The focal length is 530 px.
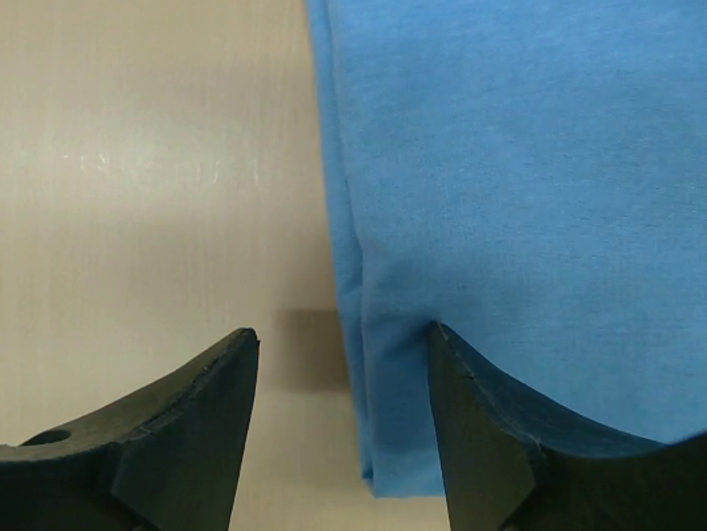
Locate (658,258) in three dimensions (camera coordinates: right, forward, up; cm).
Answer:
(9.2, 15.6, 0.2)

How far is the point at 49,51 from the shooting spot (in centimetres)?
15.9

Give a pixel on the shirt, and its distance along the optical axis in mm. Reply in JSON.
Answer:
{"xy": [557, 186], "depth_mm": 153}

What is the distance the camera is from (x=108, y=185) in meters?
0.165

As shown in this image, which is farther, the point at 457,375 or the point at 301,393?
the point at 301,393

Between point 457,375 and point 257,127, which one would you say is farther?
point 257,127

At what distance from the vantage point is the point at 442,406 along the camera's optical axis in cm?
12.2

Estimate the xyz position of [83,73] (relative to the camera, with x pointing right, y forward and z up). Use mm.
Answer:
(-82, 159, 58)

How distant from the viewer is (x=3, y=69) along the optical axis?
160 mm

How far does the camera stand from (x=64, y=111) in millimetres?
161

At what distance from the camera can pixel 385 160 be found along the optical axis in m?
0.155

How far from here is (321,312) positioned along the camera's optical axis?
0.555ft

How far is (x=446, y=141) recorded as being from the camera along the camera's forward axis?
15.2 cm

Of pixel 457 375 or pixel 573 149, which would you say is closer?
pixel 457 375

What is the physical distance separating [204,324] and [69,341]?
0.149 feet

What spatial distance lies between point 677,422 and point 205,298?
0.507ft

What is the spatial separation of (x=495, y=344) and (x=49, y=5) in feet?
0.552

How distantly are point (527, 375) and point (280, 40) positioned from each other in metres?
0.126
